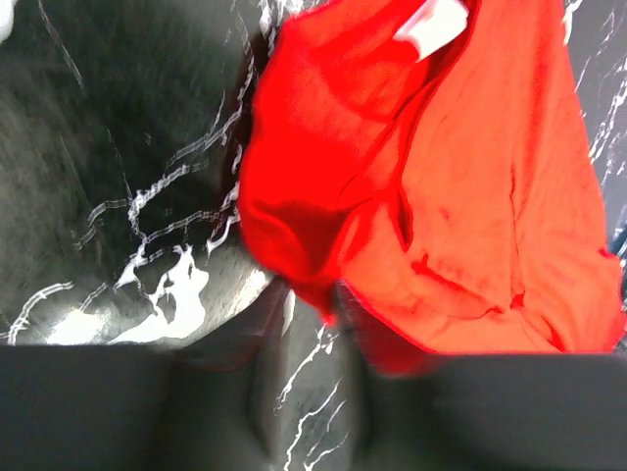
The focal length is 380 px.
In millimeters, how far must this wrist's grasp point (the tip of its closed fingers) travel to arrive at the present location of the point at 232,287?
40

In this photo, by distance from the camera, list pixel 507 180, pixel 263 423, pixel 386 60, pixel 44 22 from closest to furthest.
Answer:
pixel 263 423
pixel 44 22
pixel 386 60
pixel 507 180

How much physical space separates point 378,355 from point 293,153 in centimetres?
10.4

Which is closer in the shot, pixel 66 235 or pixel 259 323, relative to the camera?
pixel 259 323

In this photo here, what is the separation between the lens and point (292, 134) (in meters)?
0.157

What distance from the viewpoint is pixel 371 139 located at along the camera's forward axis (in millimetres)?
180

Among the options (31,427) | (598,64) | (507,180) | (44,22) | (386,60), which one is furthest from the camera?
(598,64)

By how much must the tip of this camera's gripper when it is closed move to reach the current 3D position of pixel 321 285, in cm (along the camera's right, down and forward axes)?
(0.5, 0.0, 1.4)

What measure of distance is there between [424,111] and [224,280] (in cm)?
12.9

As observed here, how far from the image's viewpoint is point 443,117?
202 mm

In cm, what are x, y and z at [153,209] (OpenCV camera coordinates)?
(-6.0, -1.1, 14.1)

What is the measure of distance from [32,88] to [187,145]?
4.8 cm

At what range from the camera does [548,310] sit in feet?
1.002

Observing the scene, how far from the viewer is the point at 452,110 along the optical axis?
0.668ft

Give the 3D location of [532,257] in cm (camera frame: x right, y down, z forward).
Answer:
(16.1, 1.4, 28.1)

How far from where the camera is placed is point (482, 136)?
22.1 cm

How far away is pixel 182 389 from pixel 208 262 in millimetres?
121

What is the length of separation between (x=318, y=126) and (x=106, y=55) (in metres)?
0.081

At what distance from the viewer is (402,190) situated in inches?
7.77

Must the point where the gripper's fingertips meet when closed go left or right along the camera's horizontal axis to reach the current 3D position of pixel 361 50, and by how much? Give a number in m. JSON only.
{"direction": "right", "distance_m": 0.022}

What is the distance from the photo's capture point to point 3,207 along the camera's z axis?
115 mm

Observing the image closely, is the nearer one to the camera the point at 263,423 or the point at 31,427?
the point at 31,427

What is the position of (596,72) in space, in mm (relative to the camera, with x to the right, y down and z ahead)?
(227, -135, 305)

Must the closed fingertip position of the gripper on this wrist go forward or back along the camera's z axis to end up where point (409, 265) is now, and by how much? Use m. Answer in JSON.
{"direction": "forward", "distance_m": 0.060}

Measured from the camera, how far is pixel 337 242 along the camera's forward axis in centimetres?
16.9

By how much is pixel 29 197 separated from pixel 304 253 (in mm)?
97

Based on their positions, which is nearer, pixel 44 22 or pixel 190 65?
pixel 44 22
